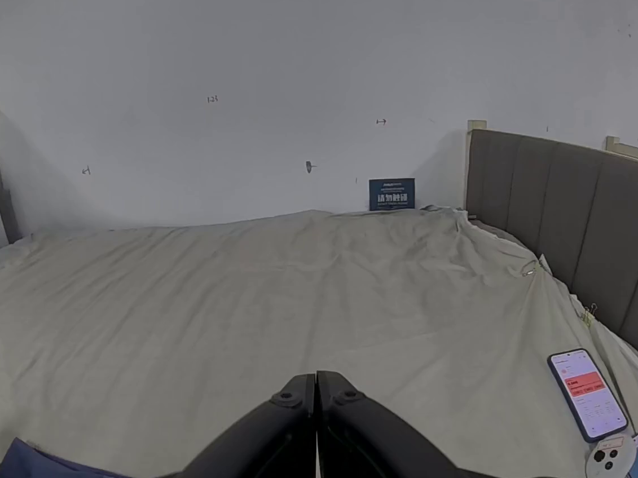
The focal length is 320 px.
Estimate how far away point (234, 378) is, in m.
0.44
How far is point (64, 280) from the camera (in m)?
0.72
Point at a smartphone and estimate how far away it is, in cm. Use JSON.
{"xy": [582, 376], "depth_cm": 34.2}
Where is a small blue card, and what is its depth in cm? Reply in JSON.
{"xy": [386, 192], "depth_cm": 119.5}
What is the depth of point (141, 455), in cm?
30.2
